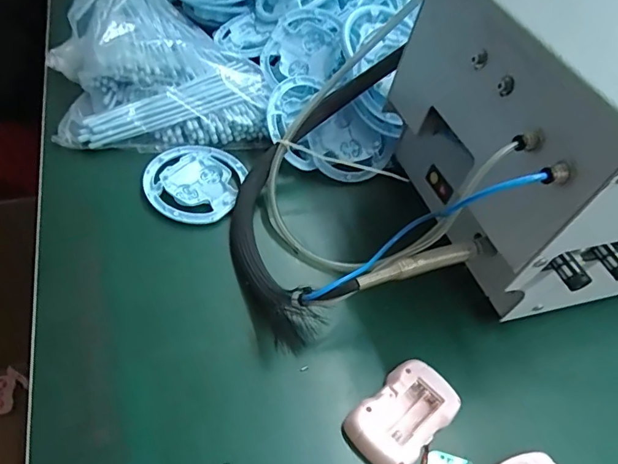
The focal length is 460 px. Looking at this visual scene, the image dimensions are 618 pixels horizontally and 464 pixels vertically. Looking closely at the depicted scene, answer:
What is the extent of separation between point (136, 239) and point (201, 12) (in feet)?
1.28

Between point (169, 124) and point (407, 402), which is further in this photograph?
point (169, 124)

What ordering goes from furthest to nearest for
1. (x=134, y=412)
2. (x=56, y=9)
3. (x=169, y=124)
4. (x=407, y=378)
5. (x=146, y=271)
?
(x=56, y=9), (x=169, y=124), (x=146, y=271), (x=407, y=378), (x=134, y=412)

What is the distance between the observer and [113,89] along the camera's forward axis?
0.54m

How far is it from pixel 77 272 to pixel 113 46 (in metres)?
0.25

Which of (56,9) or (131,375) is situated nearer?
(131,375)

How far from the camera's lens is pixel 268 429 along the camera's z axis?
13.00 inches

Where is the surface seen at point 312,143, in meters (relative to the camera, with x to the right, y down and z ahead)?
(0.002, -0.094, 0.513)

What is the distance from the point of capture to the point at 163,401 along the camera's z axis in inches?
13.20

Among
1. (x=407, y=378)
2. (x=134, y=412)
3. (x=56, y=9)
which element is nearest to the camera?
(x=134, y=412)

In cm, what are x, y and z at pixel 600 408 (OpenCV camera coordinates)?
(24.8, 15.3, 42.1)

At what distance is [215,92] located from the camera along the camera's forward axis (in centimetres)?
51.8

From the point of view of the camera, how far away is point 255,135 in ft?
1.72

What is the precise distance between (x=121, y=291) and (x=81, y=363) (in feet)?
0.23

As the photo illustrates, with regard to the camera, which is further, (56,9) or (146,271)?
(56,9)

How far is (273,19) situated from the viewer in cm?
59.1

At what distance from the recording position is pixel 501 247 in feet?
1.25

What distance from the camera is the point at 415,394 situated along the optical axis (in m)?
0.36

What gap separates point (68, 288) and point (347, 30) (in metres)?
0.40

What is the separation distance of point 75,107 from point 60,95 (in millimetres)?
49

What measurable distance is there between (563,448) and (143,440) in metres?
0.35

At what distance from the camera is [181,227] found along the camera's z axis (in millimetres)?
433

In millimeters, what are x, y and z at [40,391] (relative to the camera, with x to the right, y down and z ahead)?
(-204, 121, 322)
